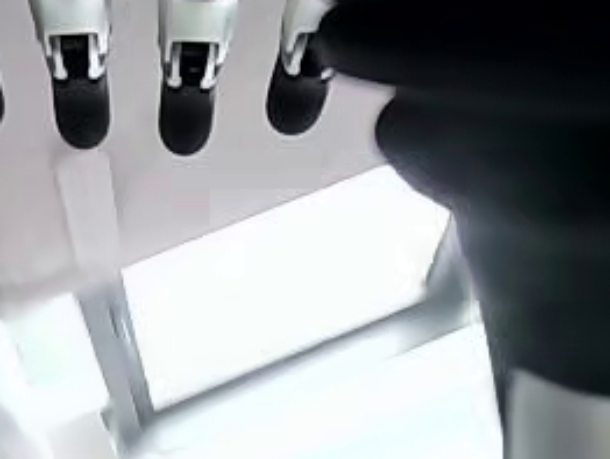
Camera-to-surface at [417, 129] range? 0.064 metres
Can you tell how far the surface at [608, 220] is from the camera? 0.056 metres
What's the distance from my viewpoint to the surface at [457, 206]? 0.066 metres
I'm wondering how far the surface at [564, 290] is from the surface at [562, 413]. 0.016 metres
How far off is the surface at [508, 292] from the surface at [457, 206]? 0.009 metres
